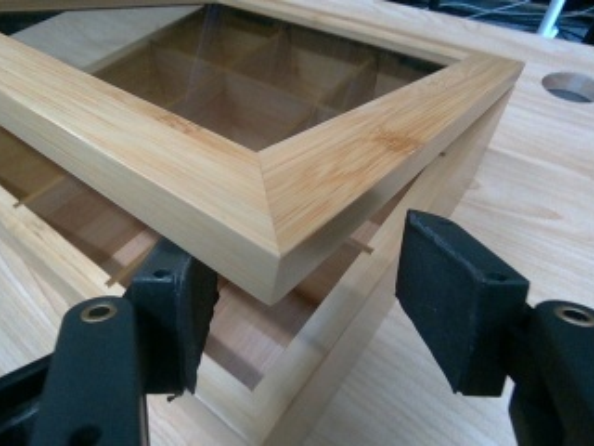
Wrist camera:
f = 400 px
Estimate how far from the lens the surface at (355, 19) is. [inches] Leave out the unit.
10.8
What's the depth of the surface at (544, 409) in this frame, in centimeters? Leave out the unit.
6.7
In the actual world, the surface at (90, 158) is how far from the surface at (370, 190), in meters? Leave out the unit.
0.065
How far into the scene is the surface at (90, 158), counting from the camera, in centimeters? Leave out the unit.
9.1
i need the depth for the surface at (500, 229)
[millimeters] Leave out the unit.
261
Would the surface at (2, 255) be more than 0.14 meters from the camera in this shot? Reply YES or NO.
YES
